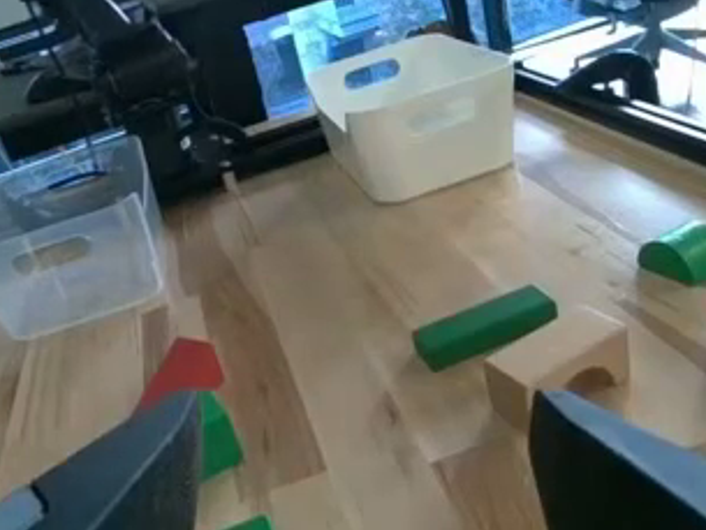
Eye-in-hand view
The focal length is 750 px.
Guess how far pixel (385, 343) is from the lens. Measure in inches. Answer: about 17.3 inches
At what distance from the camera does pixel (681, 207) appear? Measure in inches. Answer: about 19.7 inches
What's the difference between how far pixel (616, 5) is and how far pixel (473, 142) is from the camera? Measure in inches. Answer: about 107.0 inches
Next: pixel (52, 517) or pixel (533, 86), which is closer to the camera? Answer: pixel (52, 517)
